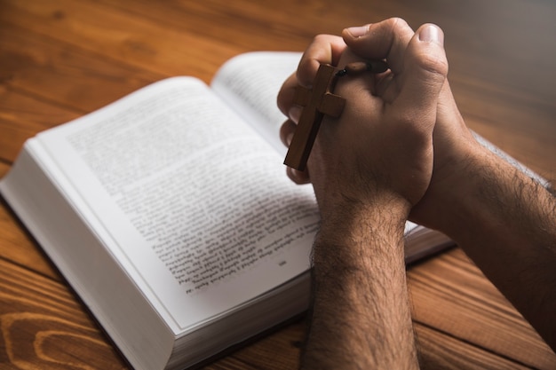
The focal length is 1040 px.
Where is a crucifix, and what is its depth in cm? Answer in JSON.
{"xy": [321, 106], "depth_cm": 50.7}
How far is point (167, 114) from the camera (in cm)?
60.2
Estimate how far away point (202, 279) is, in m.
0.507
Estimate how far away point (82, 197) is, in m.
0.542
